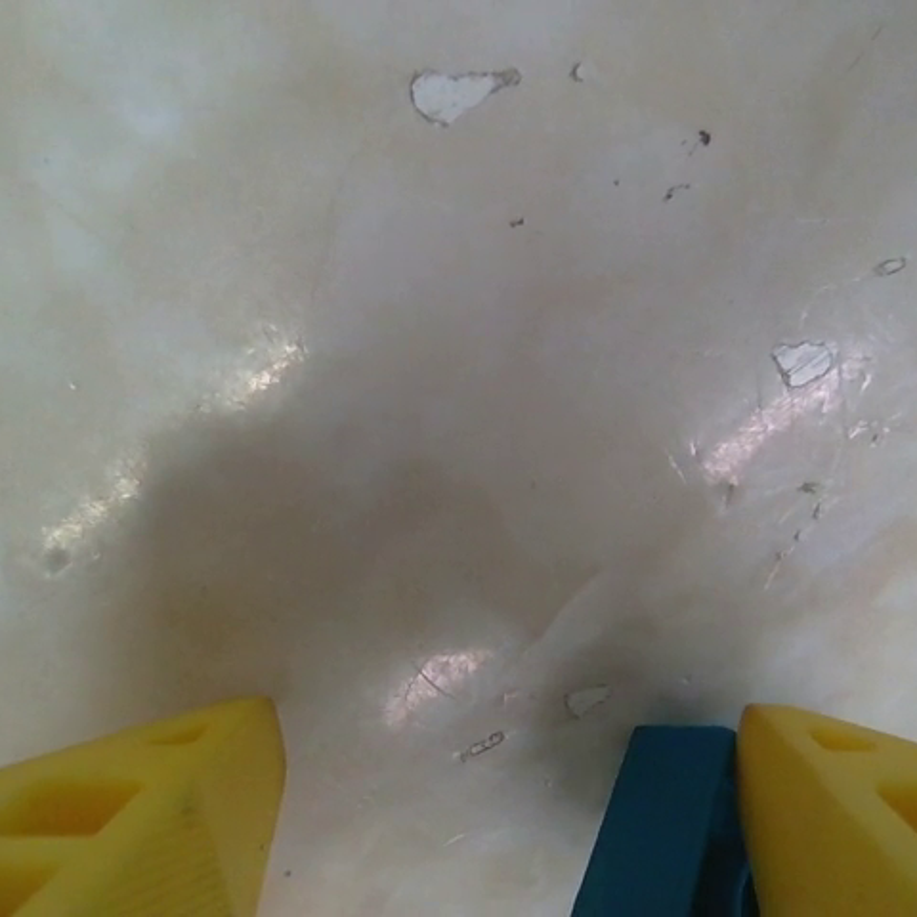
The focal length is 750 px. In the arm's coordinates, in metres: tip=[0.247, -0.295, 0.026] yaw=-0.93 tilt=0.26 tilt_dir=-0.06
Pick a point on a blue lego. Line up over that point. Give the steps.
Blue lego: pixel (671, 858)
Spot straight below the gripper: (494, 687)
Offset right in the image ≈ 0.017 m
Offset up in the image ≈ -0.010 m
Image right, in the arm's axes = (cos(yaw), sin(yaw)) = (cos(-0.93), sin(-0.93)) = (0.598, -0.802)
Image up, in the arm's axes = (-sin(yaw), cos(yaw)) = (0.802, 0.598)
Move = offset right × image right + offset up × image up = 0.017 × (0.598, -0.802) + (-0.010) × (0.802, 0.598) = (0.002, -0.020) m
Target = tip + move = (0.247, -0.295) + (0.002, -0.020) = (0.249, -0.315) m
Length of the move = √(0.002² + (-0.020)²) = 0.02010 m
Lined up already (within 0.02 m)? 0.02010 ≥ 0.02, so no
